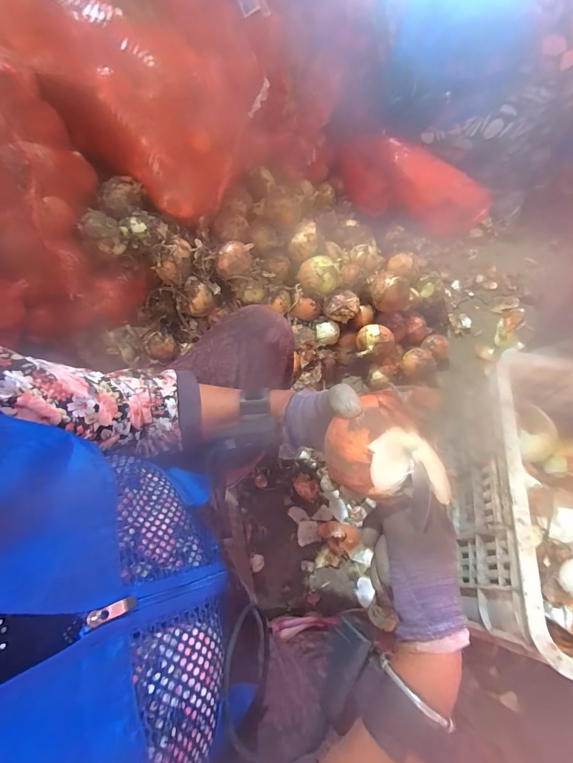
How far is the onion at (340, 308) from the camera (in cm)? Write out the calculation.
Edges: (323, 307), (360, 306)
Actual span: about 9.1 cm
Span in the image = sqrt((360 - 323)^2 + (307 - 306)^2) = 37 px
Focal length: about 330 px
Depth = focal length * actual span / span in the image = 330 * 9.1 / 37 = 81.2 cm
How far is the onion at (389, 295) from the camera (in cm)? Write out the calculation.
Edges: (388, 272), (388, 313)
Actual span: about 10.2 cm
Span in the image = 313 - 272 = 41 px
Depth = focal length * actual span / span in the image = 330 * 10.2 / 41 = 82.1 cm
